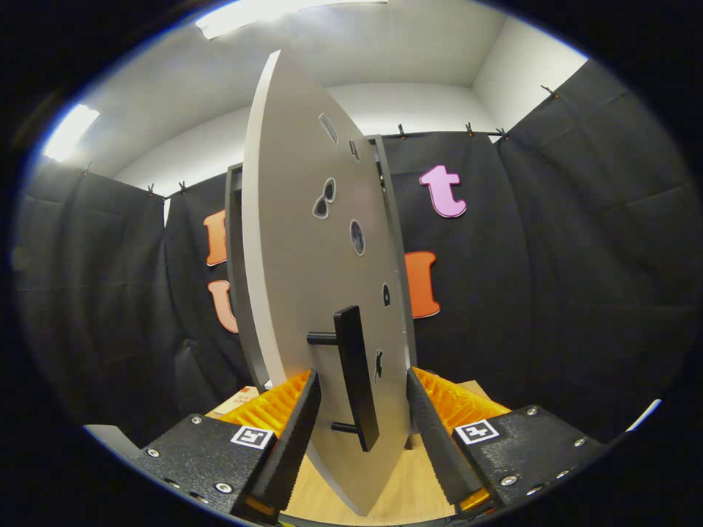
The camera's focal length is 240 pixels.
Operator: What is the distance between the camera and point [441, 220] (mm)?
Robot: around 997 mm
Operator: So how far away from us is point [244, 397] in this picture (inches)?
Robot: around 26 in
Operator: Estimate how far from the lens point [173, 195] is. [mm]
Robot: around 1054 mm
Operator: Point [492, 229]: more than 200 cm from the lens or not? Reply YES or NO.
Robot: NO
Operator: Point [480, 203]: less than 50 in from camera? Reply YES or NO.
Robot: YES
